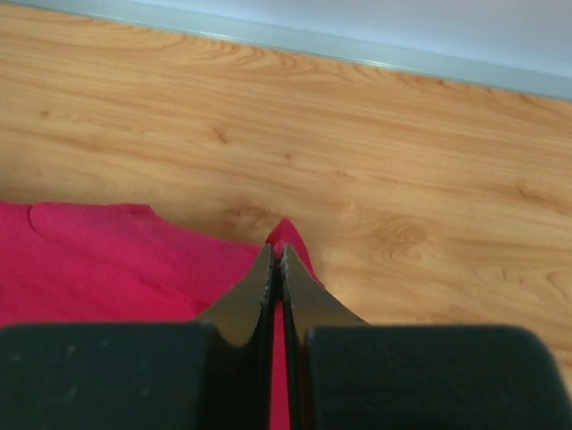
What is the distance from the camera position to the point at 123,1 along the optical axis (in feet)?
1.135

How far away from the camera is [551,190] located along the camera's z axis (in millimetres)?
308

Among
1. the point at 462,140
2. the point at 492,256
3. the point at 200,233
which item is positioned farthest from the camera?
the point at 462,140

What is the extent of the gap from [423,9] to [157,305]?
299 mm

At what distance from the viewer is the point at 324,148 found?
31.4 cm

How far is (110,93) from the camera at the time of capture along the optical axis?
32.3 cm

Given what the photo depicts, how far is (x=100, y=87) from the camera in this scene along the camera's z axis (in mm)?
324

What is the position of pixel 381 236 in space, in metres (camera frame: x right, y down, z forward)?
(0.072, 0.016, 0.297)

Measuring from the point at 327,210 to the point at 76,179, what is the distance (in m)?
0.197

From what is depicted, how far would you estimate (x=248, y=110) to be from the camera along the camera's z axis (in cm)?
32.1

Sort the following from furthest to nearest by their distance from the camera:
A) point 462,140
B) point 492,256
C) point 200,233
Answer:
point 462,140, point 492,256, point 200,233

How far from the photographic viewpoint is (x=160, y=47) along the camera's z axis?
0.333 metres

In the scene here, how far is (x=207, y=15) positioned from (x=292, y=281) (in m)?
0.315

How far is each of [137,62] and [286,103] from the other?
133mm

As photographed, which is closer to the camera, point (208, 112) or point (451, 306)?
point (451, 306)

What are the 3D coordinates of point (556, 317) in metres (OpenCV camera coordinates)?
(0.195, 0.074, 0.284)

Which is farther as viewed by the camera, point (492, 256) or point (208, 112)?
point (208, 112)

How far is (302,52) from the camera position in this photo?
1.103ft

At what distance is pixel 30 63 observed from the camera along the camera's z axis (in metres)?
0.329

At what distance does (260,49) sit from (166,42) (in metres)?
0.082

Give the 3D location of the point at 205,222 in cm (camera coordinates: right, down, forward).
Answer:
(-6.1, 0.5, 29.8)

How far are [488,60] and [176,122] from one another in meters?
0.273
